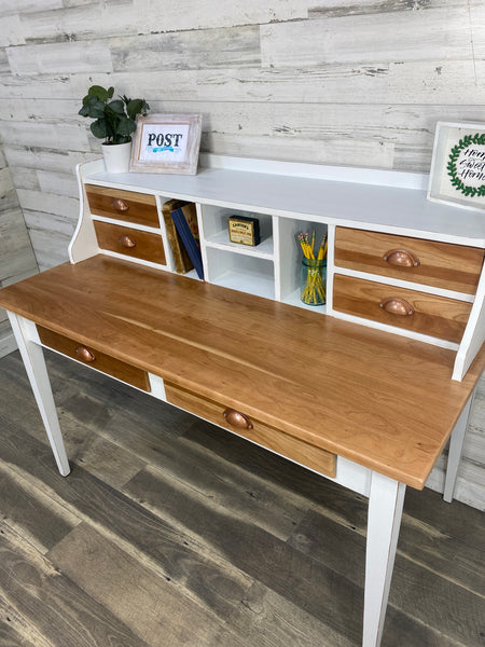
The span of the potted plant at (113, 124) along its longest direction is 1 foot.
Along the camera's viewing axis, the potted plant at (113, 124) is 8 feet out.
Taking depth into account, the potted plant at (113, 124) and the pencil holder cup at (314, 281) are 3 feet apart.
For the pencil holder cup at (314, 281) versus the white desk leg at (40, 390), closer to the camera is the pencil holder cup.
